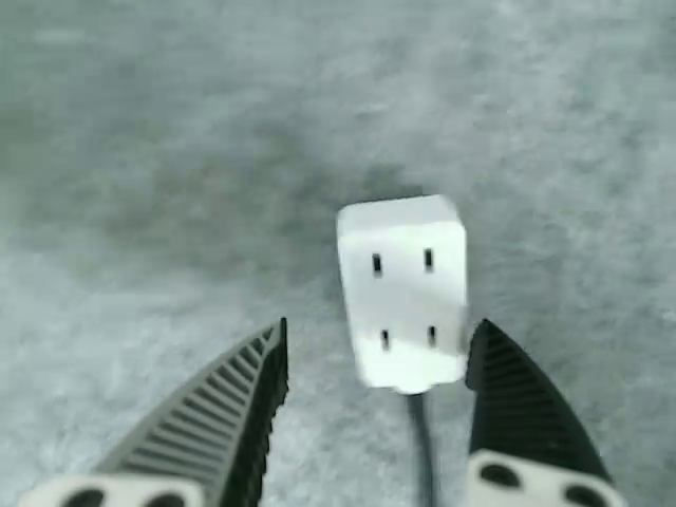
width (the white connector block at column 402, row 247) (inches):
1.3
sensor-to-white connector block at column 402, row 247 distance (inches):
4.9
